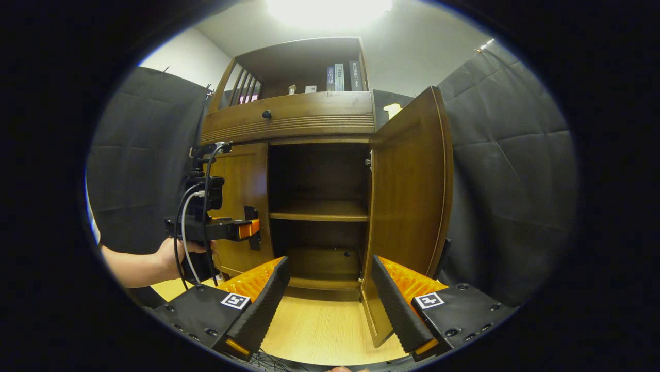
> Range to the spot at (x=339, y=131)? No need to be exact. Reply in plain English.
The camera is 39 cm from the spot at (x=339, y=131).
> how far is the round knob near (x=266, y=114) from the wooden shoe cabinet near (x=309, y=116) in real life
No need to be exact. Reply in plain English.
Around 12 cm, point to point.
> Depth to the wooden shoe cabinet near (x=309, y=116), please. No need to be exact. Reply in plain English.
Approximately 40 cm.
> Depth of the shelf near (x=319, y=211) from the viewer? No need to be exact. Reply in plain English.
50 cm or so.
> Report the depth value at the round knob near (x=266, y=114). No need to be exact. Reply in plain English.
Roughly 39 cm.
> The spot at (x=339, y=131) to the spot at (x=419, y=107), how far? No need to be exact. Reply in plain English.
27 cm
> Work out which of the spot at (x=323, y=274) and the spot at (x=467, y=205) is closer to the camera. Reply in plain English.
The spot at (x=323, y=274), it seems.
